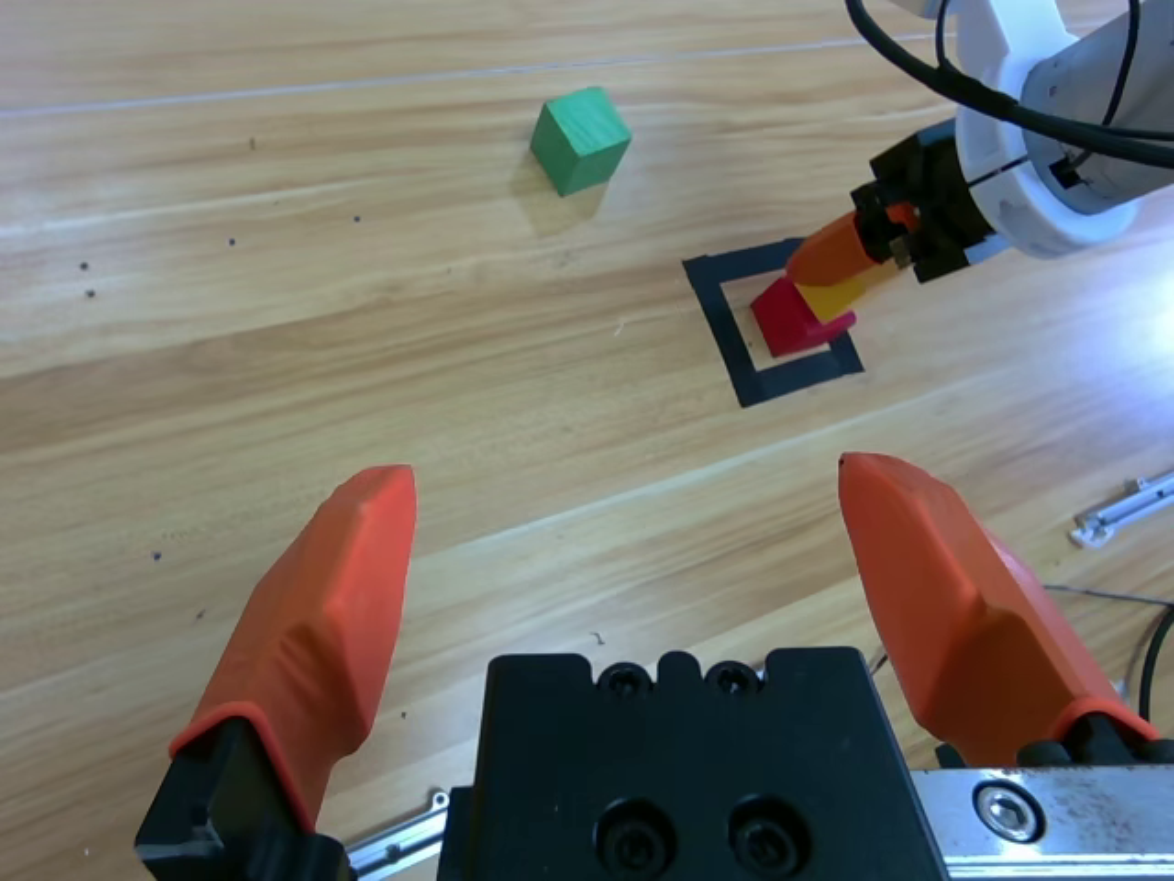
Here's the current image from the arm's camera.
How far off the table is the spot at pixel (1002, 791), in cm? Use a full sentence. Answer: Measured up from the table, the spot at pixel (1002, 791) is at 31.4 cm.
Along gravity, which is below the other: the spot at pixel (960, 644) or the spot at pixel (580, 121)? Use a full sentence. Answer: The one that's lower is the spot at pixel (580, 121).
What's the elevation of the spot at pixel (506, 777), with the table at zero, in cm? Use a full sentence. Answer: Relative to the table, the height of the spot at pixel (506, 777) is 30.4 cm.
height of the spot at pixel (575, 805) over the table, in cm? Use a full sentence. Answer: The spot at pixel (575, 805) is 30.8 cm above the table.
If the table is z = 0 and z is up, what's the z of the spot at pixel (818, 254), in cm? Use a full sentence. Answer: Measured up from the table, the spot at pixel (818, 254) is at 8.1 cm.
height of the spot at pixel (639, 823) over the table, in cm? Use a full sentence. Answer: Measured up from the table, the spot at pixel (639, 823) is at 30.8 cm.
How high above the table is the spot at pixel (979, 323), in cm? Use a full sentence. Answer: The spot at pixel (979, 323) is 0.0 cm above the table.
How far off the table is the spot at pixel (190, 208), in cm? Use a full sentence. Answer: The spot at pixel (190, 208) is 0.0 cm above the table.
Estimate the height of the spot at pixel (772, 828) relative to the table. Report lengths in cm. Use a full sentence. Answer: Relative to the table, the height of the spot at pixel (772, 828) is 31.3 cm.
